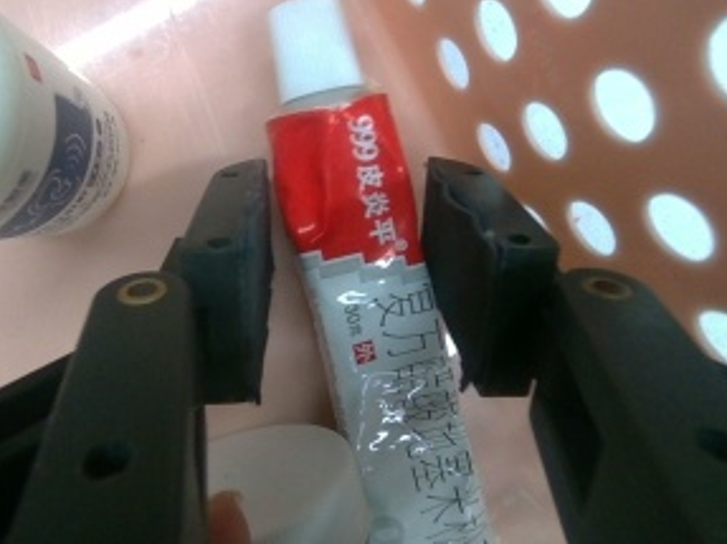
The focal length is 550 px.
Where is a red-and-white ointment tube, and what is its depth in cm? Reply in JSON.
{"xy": [343, 185], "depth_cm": 8.6}
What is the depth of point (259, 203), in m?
0.08
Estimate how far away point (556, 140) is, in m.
0.07
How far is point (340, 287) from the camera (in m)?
0.09
